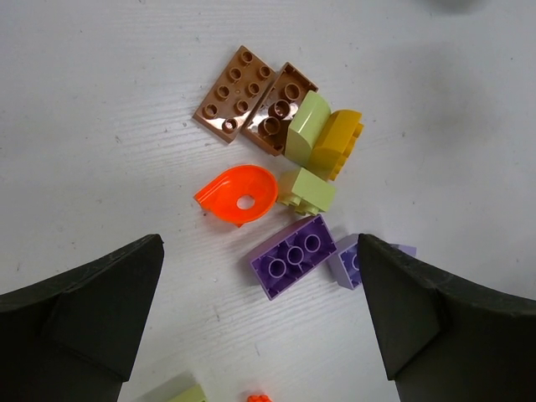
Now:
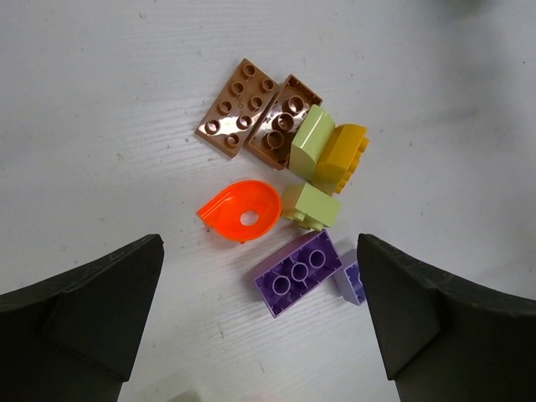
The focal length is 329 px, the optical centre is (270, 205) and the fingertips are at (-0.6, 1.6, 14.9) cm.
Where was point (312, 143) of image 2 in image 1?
[308, 128]
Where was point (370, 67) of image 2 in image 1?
[364, 58]
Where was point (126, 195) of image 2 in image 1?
[123, 178]
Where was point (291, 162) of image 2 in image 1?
[287, 147]
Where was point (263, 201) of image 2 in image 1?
[259, 185]
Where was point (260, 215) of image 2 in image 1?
[257, 199]
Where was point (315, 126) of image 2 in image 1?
[312, 111]
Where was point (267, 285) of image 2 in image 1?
[263, 268]
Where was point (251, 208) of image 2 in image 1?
[248, 192]
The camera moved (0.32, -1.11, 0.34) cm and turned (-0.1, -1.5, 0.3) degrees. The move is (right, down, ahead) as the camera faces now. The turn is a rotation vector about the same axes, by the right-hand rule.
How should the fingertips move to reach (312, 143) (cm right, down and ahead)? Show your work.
In image 1: (308, 128)
Lens distortion: small
Corrected for the turn = (308, 128) rotated by (0.1, 1.5, -0.3) degrees = (316, 127)
Parallax in y = 127 - 143 = -16 px
Pixels from centre = 127 - 205 = -78 px
Depth = (focal length * move down - pixels from centre * move ahead) / parallax = (329 * (-1.11) - (-78) * 0.34) / (-16) = (-365.19 - (-26.52)) / (-16) = -338.67 / (-16) = 21.2 cm
Right of the camera = (x - centre x) * depth / focal length = (312 - 270) * 21.2 / 329 = 2.7 cm
Down from the camera = (y - centre y) * depth / focal length = (143 - 205) * 21.2 / 329 = -4.0 cm
Offset = (right, down, depth) - fingertips = (2.7, -4.0, 21.2) - (-0.6, 1.6, 14.9) = (3.3, -5.6, 6.3) cm
If I closed now, would that point be between the fingertips? no
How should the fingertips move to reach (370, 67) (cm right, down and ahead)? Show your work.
In image 1: (364, 58)
Lens distortion: small
Corrected for the turn = (364, 58) rotated by (0.1, 1.5, -0.3) degrees = (373, 56)
Parallax in y = 56 - 67 = -11 px
Pixels from centre = 56 - 205 = -149 px
Depth = (focal length * move down - pixels from centre * move ahead) / parallax = (329 * (-1.11) - (-149) * 0.34) / (-11) = (-365.19 - (-50.66)) / (-11) = -314.53 / (-11) = 28.6 cm
Right of the camera: about 8.8 cm
Down from the camera: about -12.1 cm
Offset = (right, down, depth) - fingertips = (8.8, -12.1, 28.6) - (-0.6, 1.6, 14.9) = (9.4, -13.7, 13.7) cm
If I closed now, would that point be between the fingertips? no
